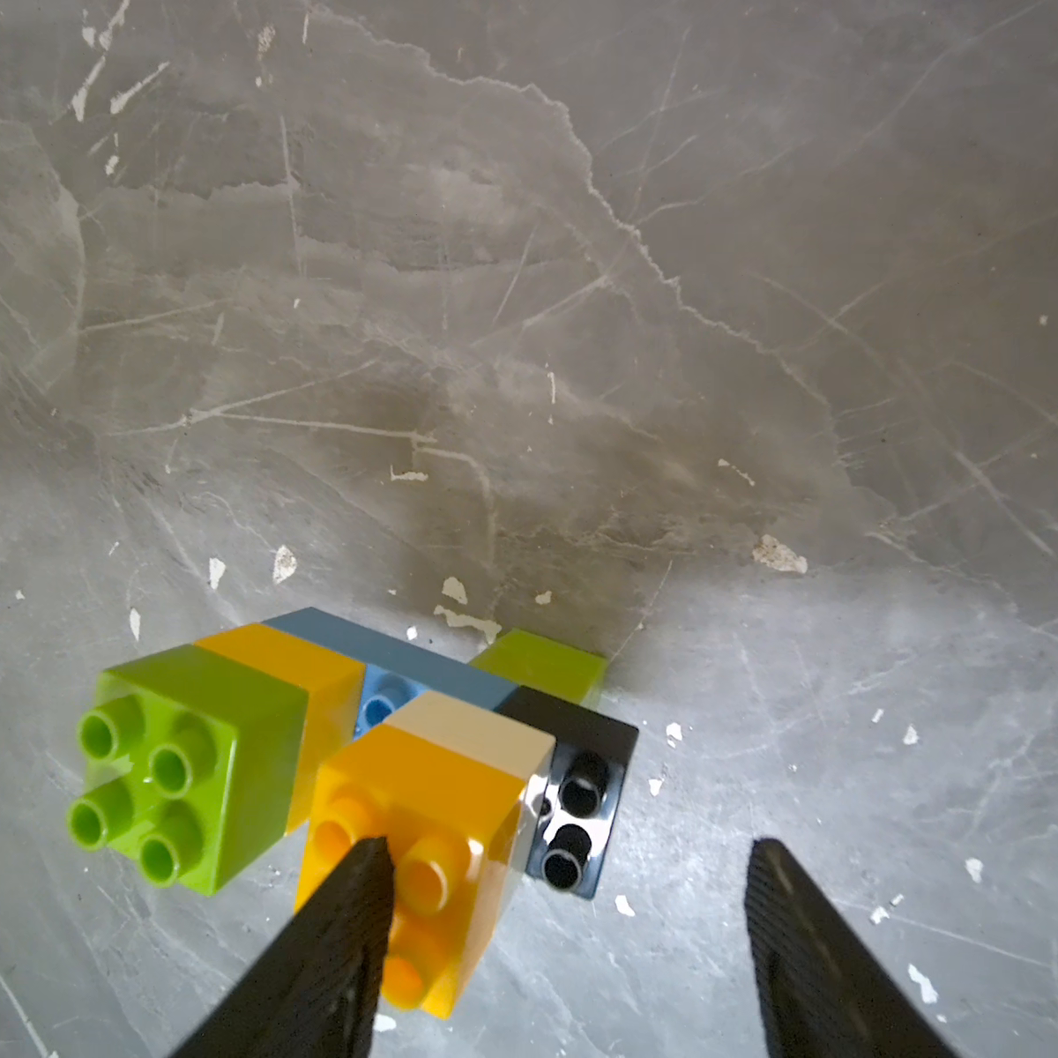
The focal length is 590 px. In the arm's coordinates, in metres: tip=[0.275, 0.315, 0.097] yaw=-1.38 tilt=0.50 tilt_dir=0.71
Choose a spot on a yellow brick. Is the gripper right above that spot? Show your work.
Yellow brick: at (428, 807)
Where the gripper would land: (605, 780)
Offset right in the image ≈ -0.022 m
Offset up in the image ≈ 0.009 m, after correcting for the viewing angle (in raw pixels, the point is below the landing spot)
Image right, in the arm's axes = (cos(yaw), sin(yaw)) = (cos(-1.38), sin(-1.38)) = (0.190, -0.982)
Image up, in the arm's axes = (-sin(yaw), cos(yaw)) = (0.982, 0.190)
Move = offset right · image right + offset up · image up = -0.022 · (0.190, -0.982) + 0.009 · (0.982, 0.190) = (0.005, 0.023) m
New position = tip + move = (0.275, 0.315) + (0.005, 0.023) = (0.280, 0.338) m
Length of the move = √(0.005² + 0.023²) = 0.024 m
Lined up (within 0.02 m)? 0.024 ≥ 0.02, so no
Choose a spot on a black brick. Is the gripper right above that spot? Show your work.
Black brick: at (577, 762)
Where the gripper would land: (605, 780)
Offset right in the image ≈ -0.007 m
Offset up in the image ≈ 0.002 m
Image right, in the arm's axes = (cos(yaw), sin(yaw)) = (cos(-1.38), sin(-1.38)) = (0.190, -0.982)
Image up, in the arm's axes = (-sin(yaw), cos(yaw)) = (0.982, 0.190)
Move = offset right · image right + offset up · image up = -0.007 · (0.190, -0.982) + 0.002 · (0.982, 0.190) = (0.001, 0.007) m
New position = tip + move = (0.275, 0.315) + (0.001, 0.007) = (0.276, 0.322) m
Length of the move = √(0.001² + 0.007²) = 0.007 m
Lined up (within 0.02 m)? 0.007 < 0.02, so yes
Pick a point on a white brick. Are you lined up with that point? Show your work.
White brick: at (473, 734)
Where the gripper would land: (605, 780)
Offset right in the image ≈ -0.023 m
Offset up in the image ≈ 0.013 m
Image right, in the arm's axes = (cos(yaw), sin(yaw)) = (cos(-1.38), sin(-1.38)) = (0.190, -0.982)
Image up, in the arm's axes = (-sin(yaw), cos(yaw)) = (0.982, 0.190)
Move = offset right · image right + offset up · image up = -0.023 · (0.190, -0.982) + 0.013 · (0.982, 0.190) = (0.008, 0.025) m
New position = tip + move = (0.275, 0.315) + (0.008, 0.025) = (0.283, 0.340) m
Length of the move = √(0.008² + 0.025²) = 0.026 m
Lined up (within 0.02 m)? 0.026 ≥ 0.02, so no
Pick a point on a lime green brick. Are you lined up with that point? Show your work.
Lime green brick: at (189, 769)
Where the gripper would land: (605, 780)
Offset right in the image ≈ -0.067 m
Offset up in the image ≈ 0.011 m
Image right, in the arm's axes = (cos(yaw), sin(yaw)) = (cos(-1.38), sin(-1.38)) = (0.190, -0.982)
Image up, in the arm's axes = (-sin(yaw), cos(yaw)) = (0.982, 0.190)
Move = offset right · image right + offset up · image up = -0.067 · (0.190, -0.982) + 0.011 · (0.982, 0.190) = (-0.002, 0.068) m
New position = tip + move = (0.275, 0.315) + (-0.002, 0.068) = (0.273, 0.383) m
Length of the move = √((-0.002)² + 0.068²) = 0.068 m
Lined up (within 0.02 m)? 0.068 ≥ 0.02, so no
